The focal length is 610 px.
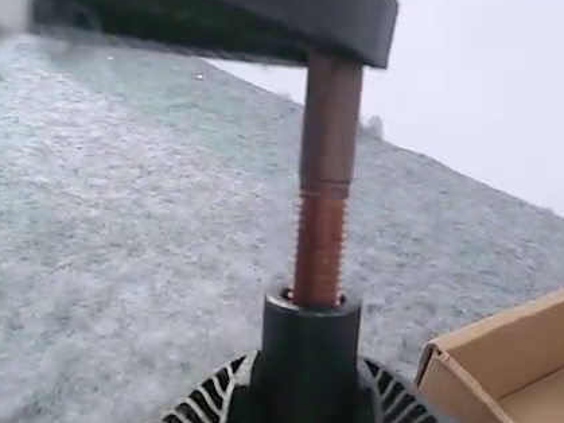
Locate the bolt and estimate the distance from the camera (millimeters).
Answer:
[327, 177], 108 millimeters

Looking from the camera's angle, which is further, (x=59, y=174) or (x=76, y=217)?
(x=59, y=174)

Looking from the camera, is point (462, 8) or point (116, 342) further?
point (462, 8)

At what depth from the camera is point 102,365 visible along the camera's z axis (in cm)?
22.2

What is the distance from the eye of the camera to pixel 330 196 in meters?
0.11

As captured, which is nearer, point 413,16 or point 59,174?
point 59,174

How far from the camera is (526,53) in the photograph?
16.44 inches

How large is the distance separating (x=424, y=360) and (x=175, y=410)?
0.329ft

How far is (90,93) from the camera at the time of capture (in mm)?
502

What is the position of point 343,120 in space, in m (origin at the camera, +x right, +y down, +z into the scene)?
(0.011, -0.016, 0.106)

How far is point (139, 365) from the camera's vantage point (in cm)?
22.4

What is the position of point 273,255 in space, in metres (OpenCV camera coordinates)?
(-0.004, 0.022, 0.310)

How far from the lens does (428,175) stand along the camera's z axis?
1.478 ft

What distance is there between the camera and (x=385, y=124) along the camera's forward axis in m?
0.51

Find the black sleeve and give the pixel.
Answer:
(304, 356)

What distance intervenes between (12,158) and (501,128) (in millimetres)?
325

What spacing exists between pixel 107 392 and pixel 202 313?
5.7 cm

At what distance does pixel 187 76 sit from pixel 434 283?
379 millimetres

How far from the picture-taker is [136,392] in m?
0.21
